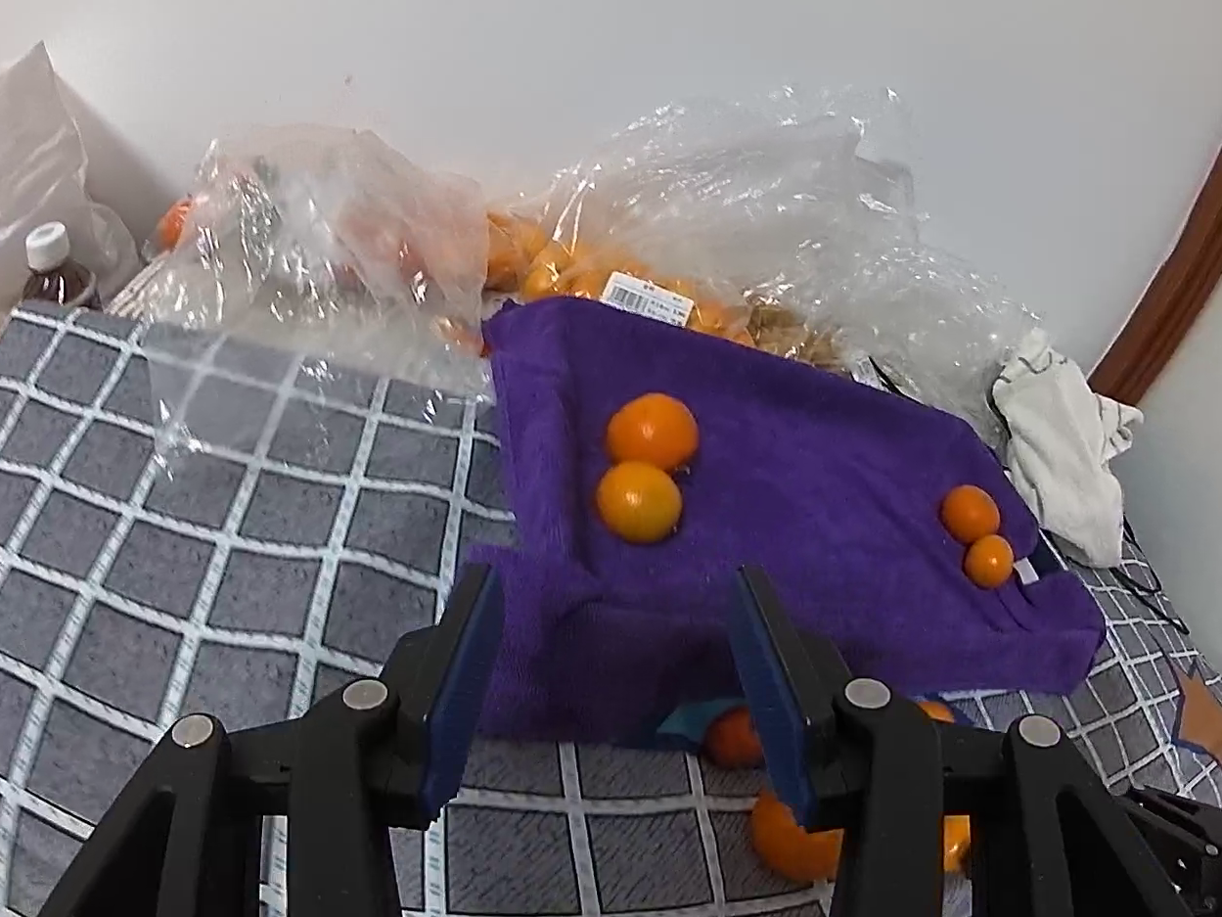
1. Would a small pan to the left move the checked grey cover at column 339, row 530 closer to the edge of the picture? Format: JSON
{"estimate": "no"}
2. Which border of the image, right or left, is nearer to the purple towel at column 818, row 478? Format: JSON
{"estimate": "right"}
